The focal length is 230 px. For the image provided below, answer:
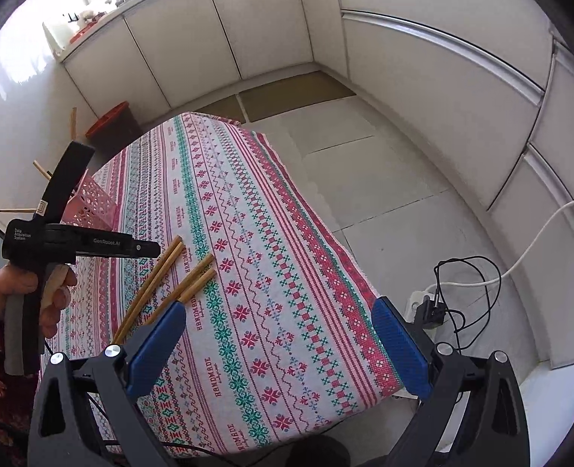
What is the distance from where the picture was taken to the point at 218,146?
375mm

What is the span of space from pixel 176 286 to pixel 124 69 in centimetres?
118.7

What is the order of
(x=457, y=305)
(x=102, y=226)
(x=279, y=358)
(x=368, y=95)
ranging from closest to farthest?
(x=279, y=358) < (x=102, y=226) < (x=457, y=305) < (x=368, y=95)

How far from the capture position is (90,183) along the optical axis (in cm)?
29.3

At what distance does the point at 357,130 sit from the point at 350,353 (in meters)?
0.754

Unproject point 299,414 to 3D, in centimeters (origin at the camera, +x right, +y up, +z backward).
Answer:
(1.2, -15.5, -15.5)

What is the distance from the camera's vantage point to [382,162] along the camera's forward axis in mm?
634

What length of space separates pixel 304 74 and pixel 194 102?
0.625 meters

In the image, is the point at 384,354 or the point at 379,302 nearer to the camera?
the point at 379,302

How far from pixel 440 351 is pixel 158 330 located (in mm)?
111

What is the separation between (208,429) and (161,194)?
342 mm

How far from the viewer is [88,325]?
235 mm

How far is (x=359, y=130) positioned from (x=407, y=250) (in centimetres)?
46.9

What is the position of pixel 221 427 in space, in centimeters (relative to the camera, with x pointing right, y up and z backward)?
(-6.0, -18.2, -15.4)

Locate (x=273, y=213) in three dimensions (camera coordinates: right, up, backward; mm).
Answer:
(-16, 23, -267)

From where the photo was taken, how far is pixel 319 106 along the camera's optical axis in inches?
33.91

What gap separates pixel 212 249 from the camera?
262mm

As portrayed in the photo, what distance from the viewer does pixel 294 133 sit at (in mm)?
781

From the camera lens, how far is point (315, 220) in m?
0.281

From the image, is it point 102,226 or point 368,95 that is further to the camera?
point 368,95

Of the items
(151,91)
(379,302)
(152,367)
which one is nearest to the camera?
(152,367)

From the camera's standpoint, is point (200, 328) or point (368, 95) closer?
point (200, 328)

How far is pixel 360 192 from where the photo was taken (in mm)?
590
